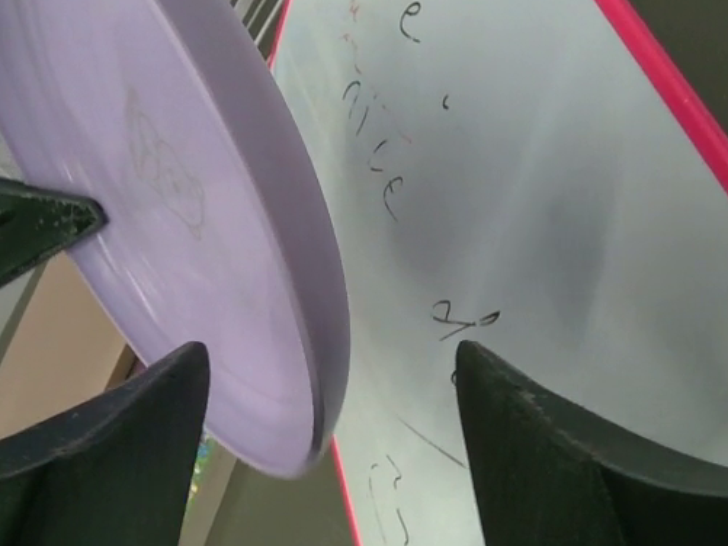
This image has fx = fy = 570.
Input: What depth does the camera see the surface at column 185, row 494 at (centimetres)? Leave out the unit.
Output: 12.3
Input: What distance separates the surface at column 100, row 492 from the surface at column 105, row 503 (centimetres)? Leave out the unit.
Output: 0.2
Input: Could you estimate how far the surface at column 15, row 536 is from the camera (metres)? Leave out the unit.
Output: 0.059
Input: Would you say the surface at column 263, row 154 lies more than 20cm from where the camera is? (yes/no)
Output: No
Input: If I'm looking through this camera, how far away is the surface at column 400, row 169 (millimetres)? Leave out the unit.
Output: 280
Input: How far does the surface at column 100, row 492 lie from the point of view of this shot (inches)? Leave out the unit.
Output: 3.2
